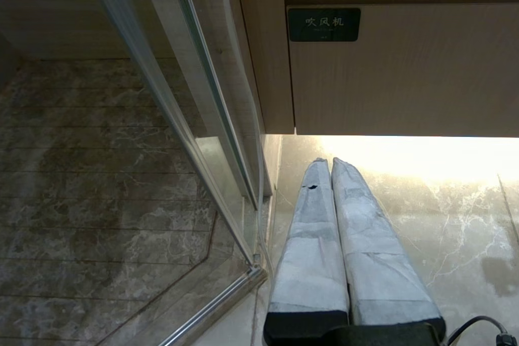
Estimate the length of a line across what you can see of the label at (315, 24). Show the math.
Actual size ≈ 9.4 cm
Endpoints: (288, 25), (359, 24)
Apparent size = √((359 − 288)² + (25 − 24)²) = 71 px
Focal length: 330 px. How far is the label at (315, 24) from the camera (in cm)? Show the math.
Distance = focal length × actual size ÷ apparent size = 330 × 9.4 ÷ 71 = 43.7 cm
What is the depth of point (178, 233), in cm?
69.7
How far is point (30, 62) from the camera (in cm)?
99.9
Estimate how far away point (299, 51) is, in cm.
46.9
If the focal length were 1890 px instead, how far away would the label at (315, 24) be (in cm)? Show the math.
Distance = focal length × actual size ÷ apparent size = 1890 × 9.4 ÷ 71 = 250.2 cm
